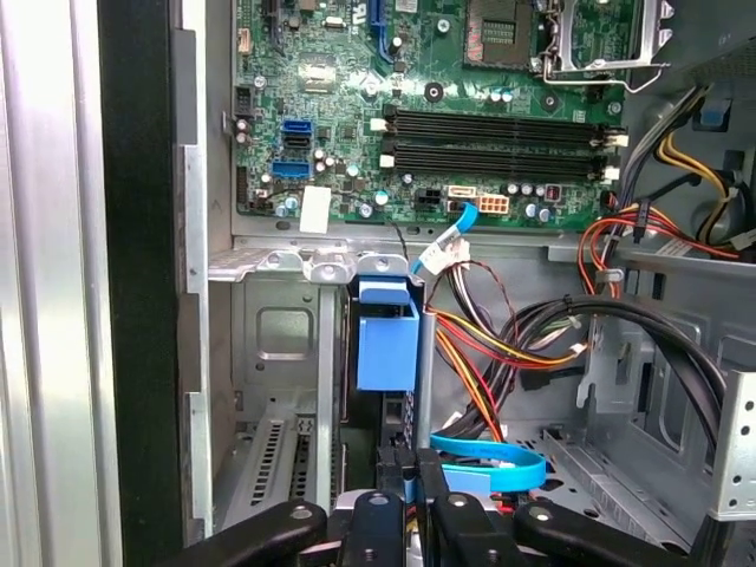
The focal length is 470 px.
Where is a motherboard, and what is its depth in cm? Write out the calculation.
Location: (414, 109)
Edges: (235, 105), (621, 117)
Size in pixels = sqrt((621 - 235)^2 + (117 - 105)^2) = 386 px
Physical size ≈ 24.8 cm
Depth = focal length * physical size / size in pixels = 470 * 24.8 / 386 = 30.2 cm
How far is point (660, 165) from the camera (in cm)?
32.4
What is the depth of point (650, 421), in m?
0.337
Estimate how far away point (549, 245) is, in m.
0.323
